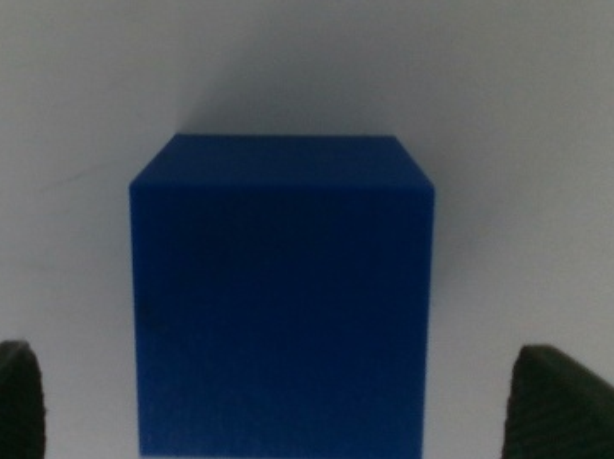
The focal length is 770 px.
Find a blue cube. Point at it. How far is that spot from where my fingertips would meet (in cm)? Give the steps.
Where the fingertips would meet: at (269, 405), depth ~ 11.9 cm
Blue cube: at (284, 220), depth ~ 12.2 cm
Forward = object depth - fingertip depth = 12.2 - 11.9 = 0.3 cm
Right of the fingertips ~ 0.3 cm
Down from the fingertips ~ -2.9 cm
Distance = sqrt(forward**2 + right**2 + down**2) = sqrt(0.3**2 + 0.3**2 + (-2.9)**2) = 2.9 cm
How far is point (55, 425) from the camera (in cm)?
18.8
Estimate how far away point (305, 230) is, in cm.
12.2
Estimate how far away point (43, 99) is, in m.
0.17
